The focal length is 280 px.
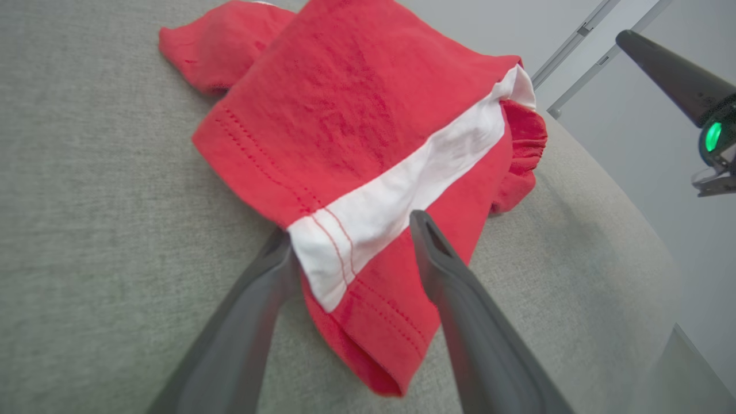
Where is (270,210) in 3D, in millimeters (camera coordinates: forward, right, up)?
(92, -32, -4)

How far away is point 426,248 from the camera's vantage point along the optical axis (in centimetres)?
8.4

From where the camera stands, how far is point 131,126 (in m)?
0.122

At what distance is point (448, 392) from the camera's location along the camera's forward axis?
12.4 cm

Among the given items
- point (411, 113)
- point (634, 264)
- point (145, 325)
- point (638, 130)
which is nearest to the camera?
point (145, 325)

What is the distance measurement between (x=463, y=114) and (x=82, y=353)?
0.172 metres

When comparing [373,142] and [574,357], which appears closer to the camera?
[373,142]

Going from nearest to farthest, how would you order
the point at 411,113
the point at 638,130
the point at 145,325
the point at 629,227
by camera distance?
1. the point at 145,325
2. the point at 411,113
3. the point at 629,227
4. the point at 638,130

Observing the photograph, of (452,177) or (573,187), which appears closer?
(452,177)

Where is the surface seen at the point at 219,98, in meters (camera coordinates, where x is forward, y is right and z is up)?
(0.151, -0.080, 0.054)

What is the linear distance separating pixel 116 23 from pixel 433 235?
0.212 meters

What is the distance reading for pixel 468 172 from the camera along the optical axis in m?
0.169

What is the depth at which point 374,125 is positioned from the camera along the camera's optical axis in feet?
0.378

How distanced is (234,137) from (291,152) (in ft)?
0.071

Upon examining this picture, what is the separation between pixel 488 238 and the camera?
7.47 inches

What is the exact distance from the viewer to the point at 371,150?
113mm

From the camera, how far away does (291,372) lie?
0.338 ft

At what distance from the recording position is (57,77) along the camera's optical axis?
0.392 ft

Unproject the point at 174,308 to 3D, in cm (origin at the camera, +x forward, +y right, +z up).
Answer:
(9.6, -6.7, -3.9)

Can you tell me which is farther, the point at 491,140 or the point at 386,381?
the point at 491,140

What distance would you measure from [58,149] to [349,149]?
0.114 metres

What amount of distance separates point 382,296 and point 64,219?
119 millimetres

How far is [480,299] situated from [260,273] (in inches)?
2.19
